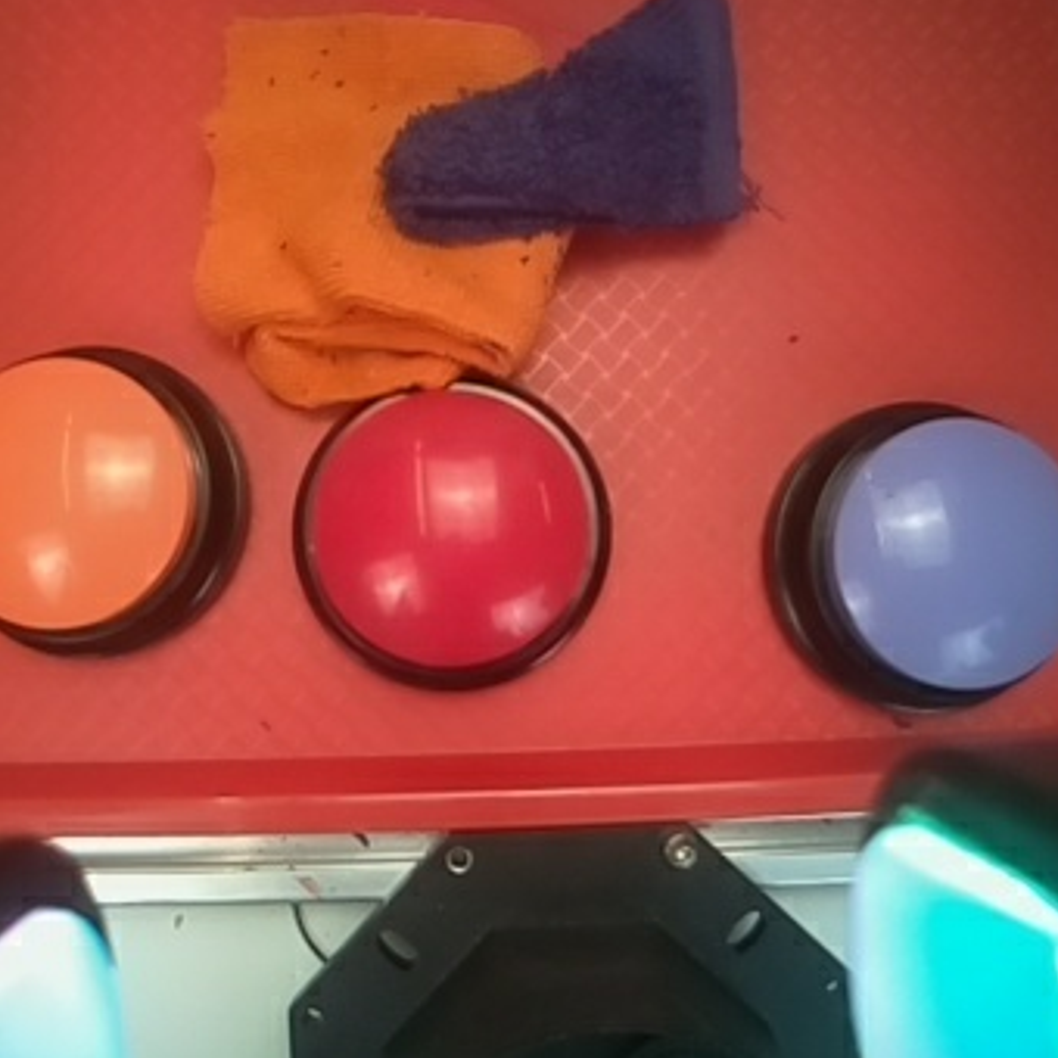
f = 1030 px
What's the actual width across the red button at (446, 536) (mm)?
Approx. 86 millimetres.

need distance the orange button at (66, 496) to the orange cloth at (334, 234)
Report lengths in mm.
Approx. 104 millimetres.

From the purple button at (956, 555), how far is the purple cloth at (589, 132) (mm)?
Approx. 155 millimetres.

